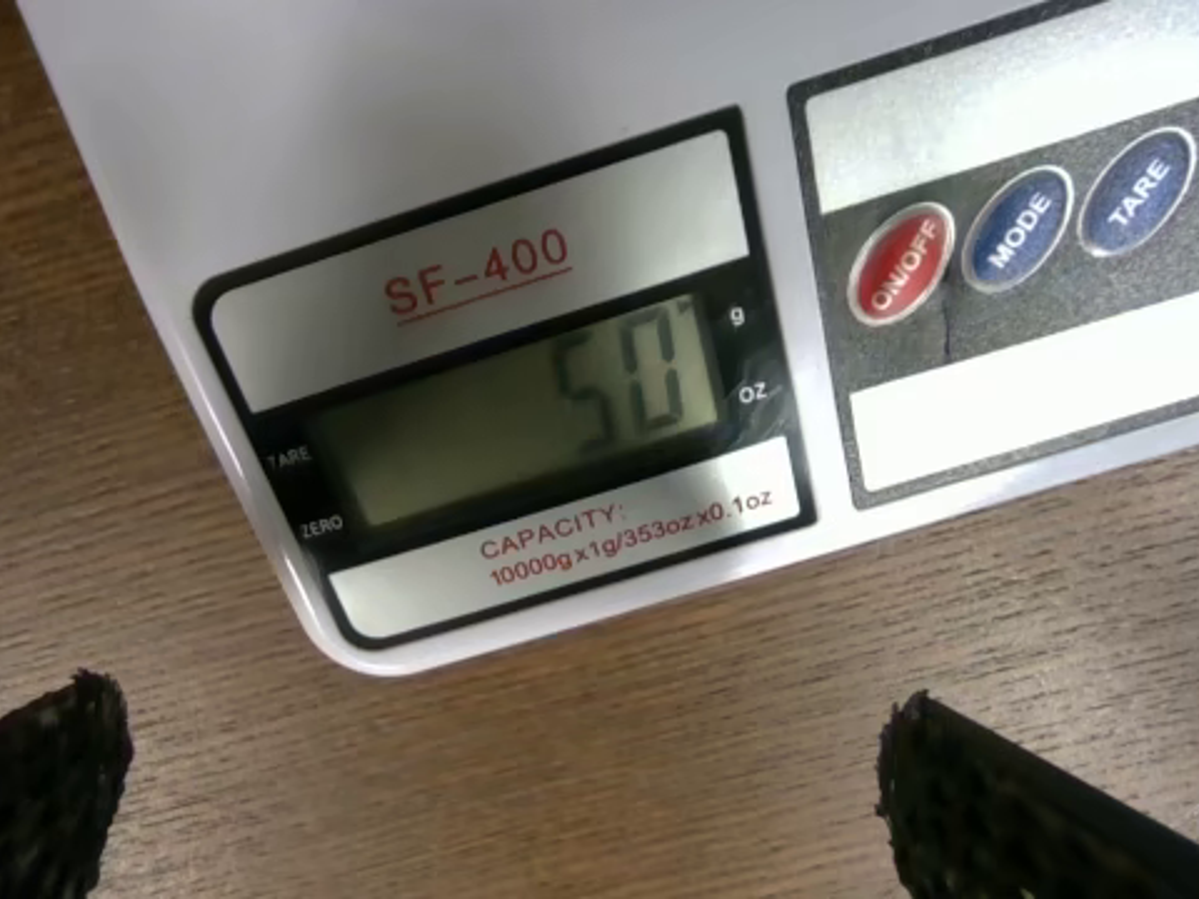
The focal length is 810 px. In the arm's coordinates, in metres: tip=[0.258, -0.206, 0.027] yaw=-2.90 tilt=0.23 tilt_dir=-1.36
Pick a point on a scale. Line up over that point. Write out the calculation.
Scale: at (658, 298)
Spot straight below the gripper: (511, 650)
Gap right in the picture ≈ 0.018 m
Gap up in the picture ≈ 0.050 m
Picture right, in the arm's axes = (cos(yaw), sin(yaw)) = (cos(-2.90), sin(-2.90)) = (-0.971, -0.239)
Picture up, in the arm's axes = (-sin(yaw), cos(yaw)) = (0.239, -0.971)
Move = gap right × picture right + gap up × picture up = 0.018 × (-0.971, -0.239) + 0.050 × (0.239, -0.971) = (-0.006, -0.053) m
Target = tip + move = (0.258, -0.206) + (-0.006, -0.053) = (0.252, -0.259) m
Distance to move = √((-0.006)² + (-0.053)²) = 0.053 m
Lined up before the move (within 0.02 m)? 0.053 ≥ 0.02, so no
